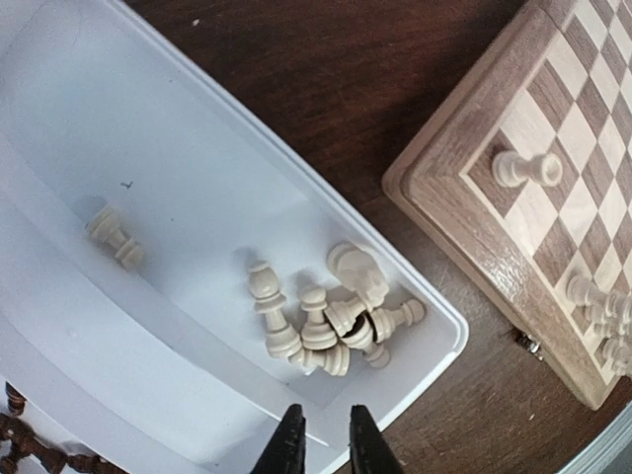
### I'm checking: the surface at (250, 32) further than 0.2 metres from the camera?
no

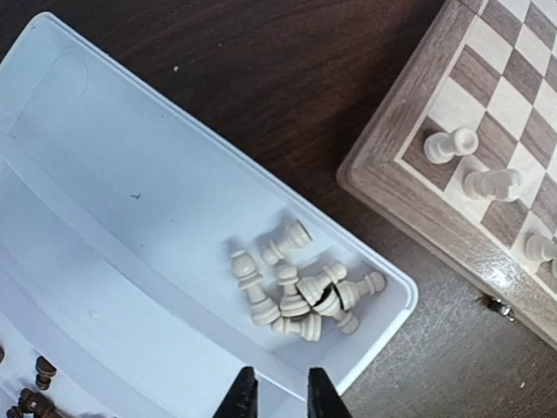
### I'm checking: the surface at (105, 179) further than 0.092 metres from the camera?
yes

